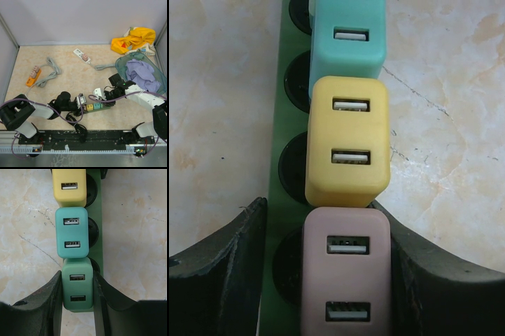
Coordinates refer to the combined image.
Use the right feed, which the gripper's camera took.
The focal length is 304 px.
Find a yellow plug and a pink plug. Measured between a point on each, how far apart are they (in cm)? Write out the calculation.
Yellow plug: at (347, 143), depth ≈ 9.3 cm
Pink plug: at (347, 273), depth ≈ 8.7 cm
Gap across the image ≈ 3.8 cm
Depth gap = 9.3 - 8.7 = 0.6 cm
Straight-line distance = sqrt(gap across the image^2 + depth gap^2) = sqrt(3.8^2 + 0.6^2) = 3.8 cm
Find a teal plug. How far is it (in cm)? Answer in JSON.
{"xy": [347, 38], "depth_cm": 10.4}
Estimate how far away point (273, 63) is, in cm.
18.9
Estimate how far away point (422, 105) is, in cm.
18.6
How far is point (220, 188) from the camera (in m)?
0.168
